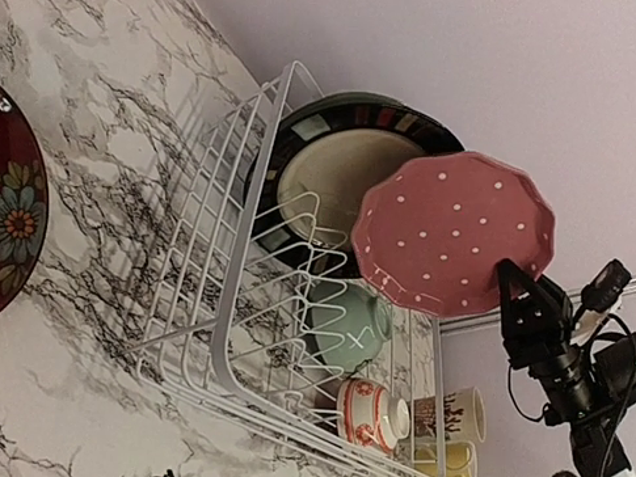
**Question:** Could you check if the point at (366, 296) is closer to the camera than 32 cm?
[1] Yes
[2] No
**Answer:** 2

**Question:** Quick one: depth of the point at (16, 227)?
[1] 22.3 cm
[2] 10.7 cm
**Answer:** 1

**Question:** I need the actual distance from the point at (324, 296) to the point at (626, 105), not the on-screen one.
[1] 12.7 cm
[2] 6.2 cm
[3] 52.8 cm
[4] 25.9 cm
**Answer:** 3

**Question:** depth of the point at (268, 332)
[1] 44.2 cm
[2] 90.5 cm
**Answer:** 1

**Question:** Tell me whether the point at (432, 435) is closer to the camera than the point at (324, 296).
[1] Yes
[2] No
**Answer:** 2

**Question:** What's the depth of the point at (341, 60) in this frame?
[1] 55.3 cm
[2] 27.9 cm
[3] 216.8 cm
[4] 109.5 cm
**Answer:** 1

**Question:** How far into the scene is the point at (626, 105), counting from the camera?
[1] 30.2 cm
[2] 165.9 cm
[3] 94.0 cm
[4] 53.3 cm
**Answer:** 4

**Question:** What is the distance between the point at (432, 435) and the point at (341, 60), measured point to point?
[1] 56.5 cm
[2] 108.2 cm
[3] 15.4 cm
[4] 29.5 cm
**Answer:** 1

